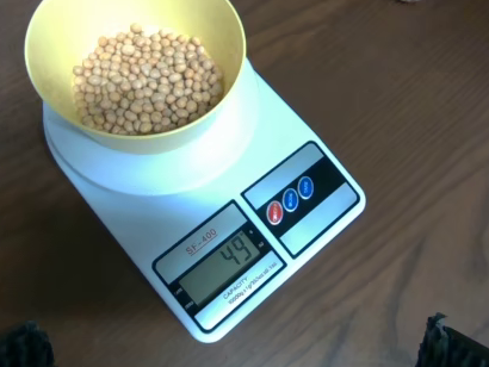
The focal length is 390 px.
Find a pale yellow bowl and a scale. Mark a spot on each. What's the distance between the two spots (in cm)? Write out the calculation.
Pale yellow bowl: pixel (72, 19), depth: about 22.9 cm
Scale: pixel (220, 210), depth: about 25.1 cm
Offset across the image: about 14.3 cm
Depth offset = 25.1 - 22.9 = 2.2 cm
Straight-line distance = sqrt(offset across the image^2 + depth offset^2) = sqrt(14.3^2 + 2.2^2) = 14.5 cm
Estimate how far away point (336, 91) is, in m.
0.318
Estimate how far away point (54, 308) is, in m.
0.241
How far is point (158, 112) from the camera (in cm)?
23.4
